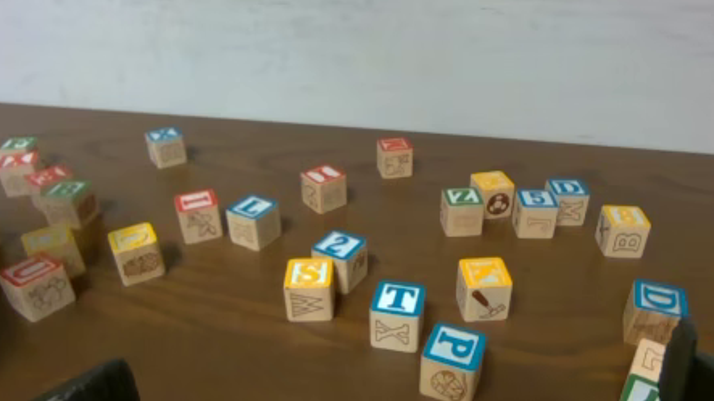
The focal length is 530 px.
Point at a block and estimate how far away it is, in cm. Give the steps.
Position in the image: (453, 351)
Endpoints: (442, 400), (459, 330)
Size in the image = √((459 − 442)² + (400 − 330)²) = 72 px
Actual size ≈ 4.0 cm
Depth = focal length × actual size / size in the image = 530 × 4.0 / 72 = 29.4 cm
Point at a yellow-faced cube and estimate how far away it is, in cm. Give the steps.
Position in the image: (621, 234)
Endpoints: (597, 230), (648, 233)
Size in the image = √((648 − 597)² + (233 − 230)²) = 51 px
Actual size ≈ 3.8 cm
Depth = focal length × actual size / size in the image = 530 × 3.8 / 51 = 39.5 cm
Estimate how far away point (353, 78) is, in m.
0.60
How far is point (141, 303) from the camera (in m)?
0.36
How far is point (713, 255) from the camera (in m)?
0.42
